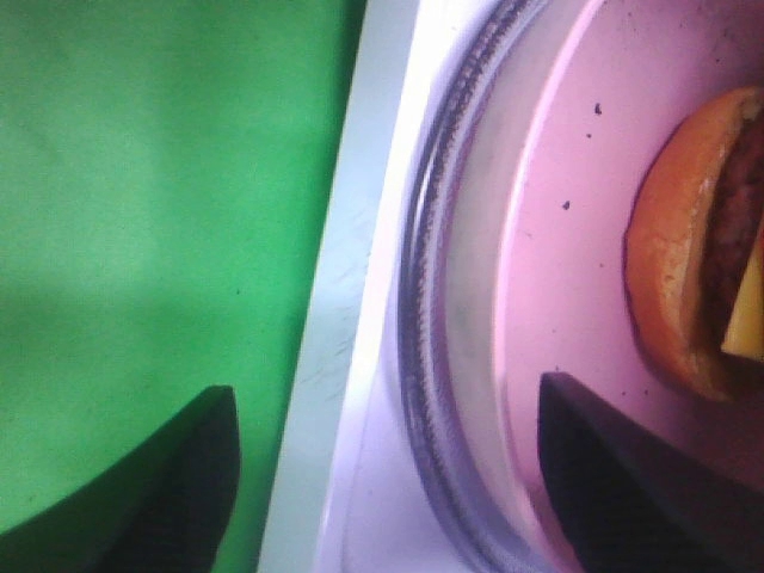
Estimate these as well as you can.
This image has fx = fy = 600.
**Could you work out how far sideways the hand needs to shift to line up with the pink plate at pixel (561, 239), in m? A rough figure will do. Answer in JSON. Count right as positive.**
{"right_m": 0.06}

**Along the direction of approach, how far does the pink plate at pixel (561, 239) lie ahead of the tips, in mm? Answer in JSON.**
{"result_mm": 72}

